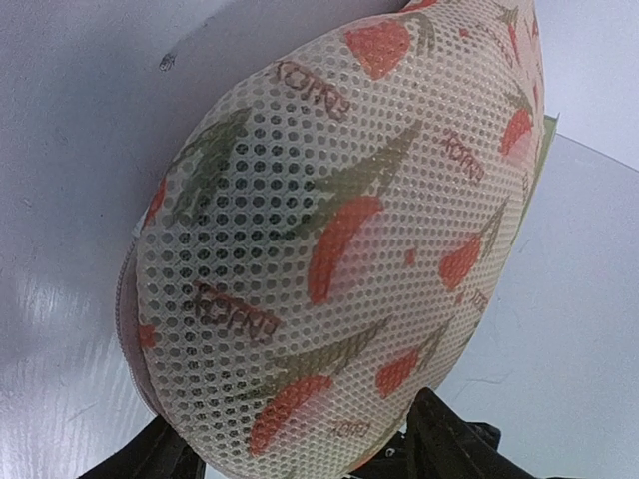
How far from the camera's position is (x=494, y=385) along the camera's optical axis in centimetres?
66.4

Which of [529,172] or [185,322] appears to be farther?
[529,172]

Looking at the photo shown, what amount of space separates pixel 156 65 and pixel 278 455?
0.110 meters

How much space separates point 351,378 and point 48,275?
9.1 centimetres

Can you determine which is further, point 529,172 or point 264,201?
point 529,172

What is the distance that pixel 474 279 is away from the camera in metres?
0.122

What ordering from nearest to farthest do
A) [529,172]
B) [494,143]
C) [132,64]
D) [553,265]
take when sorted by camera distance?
[132,64], [494,143], [529,172], [553,265]

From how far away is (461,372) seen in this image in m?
0.711

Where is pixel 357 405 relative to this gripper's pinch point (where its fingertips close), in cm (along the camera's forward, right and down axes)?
(0.7, 1.6, 0.3)

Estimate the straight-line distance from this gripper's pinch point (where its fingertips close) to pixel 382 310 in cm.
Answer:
3.8

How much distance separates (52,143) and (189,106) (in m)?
0.039

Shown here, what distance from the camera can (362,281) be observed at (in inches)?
3.53

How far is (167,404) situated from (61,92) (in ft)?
0.248

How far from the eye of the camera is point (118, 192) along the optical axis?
80 millimetres

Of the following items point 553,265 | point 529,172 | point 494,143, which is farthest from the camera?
point 553,265

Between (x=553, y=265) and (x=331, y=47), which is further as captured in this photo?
(x=553, y=265)

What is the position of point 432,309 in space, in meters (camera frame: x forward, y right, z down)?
(0.110, 0.042, 0.026)

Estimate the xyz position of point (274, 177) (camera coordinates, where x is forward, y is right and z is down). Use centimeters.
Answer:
(7.2, -0.8, -1.2)

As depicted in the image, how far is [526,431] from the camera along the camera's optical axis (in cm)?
59.7

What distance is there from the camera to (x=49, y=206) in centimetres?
6.6

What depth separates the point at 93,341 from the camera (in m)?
0.089

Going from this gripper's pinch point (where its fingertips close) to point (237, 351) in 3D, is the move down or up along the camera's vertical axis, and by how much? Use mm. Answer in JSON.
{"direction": "up", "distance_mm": 26}

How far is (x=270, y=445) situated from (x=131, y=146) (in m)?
0.088

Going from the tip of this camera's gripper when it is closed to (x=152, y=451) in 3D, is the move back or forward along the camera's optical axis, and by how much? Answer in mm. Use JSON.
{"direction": "back", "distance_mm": 34}

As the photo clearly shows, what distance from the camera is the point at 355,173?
8.2cm

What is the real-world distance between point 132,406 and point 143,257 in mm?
89

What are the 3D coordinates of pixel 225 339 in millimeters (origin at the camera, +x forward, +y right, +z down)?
(72, -19, 23)
